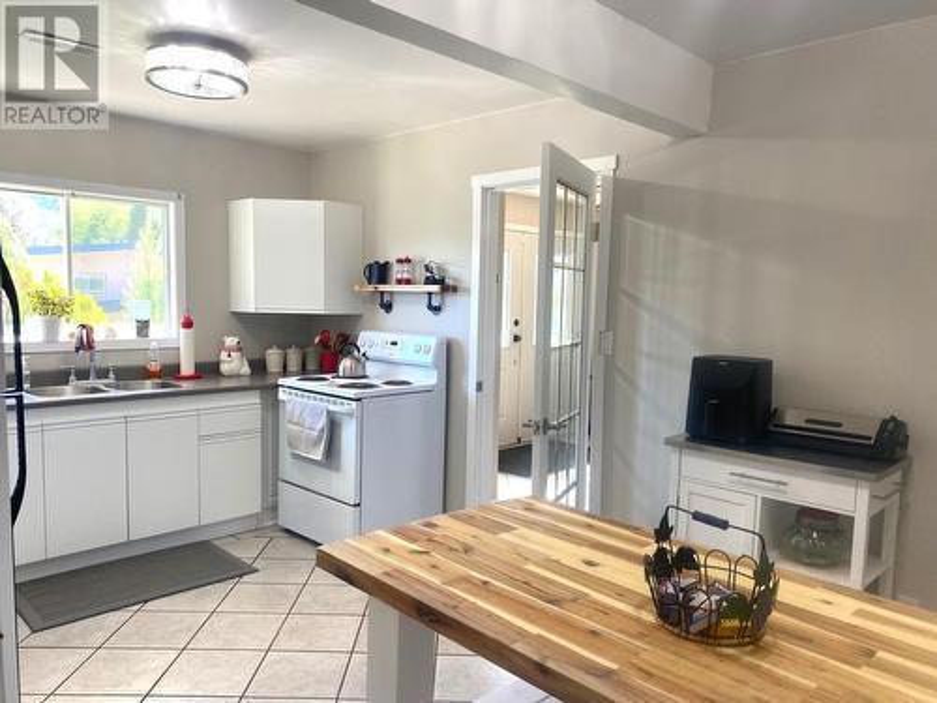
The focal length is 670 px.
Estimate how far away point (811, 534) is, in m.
2.438
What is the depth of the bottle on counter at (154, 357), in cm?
399.2
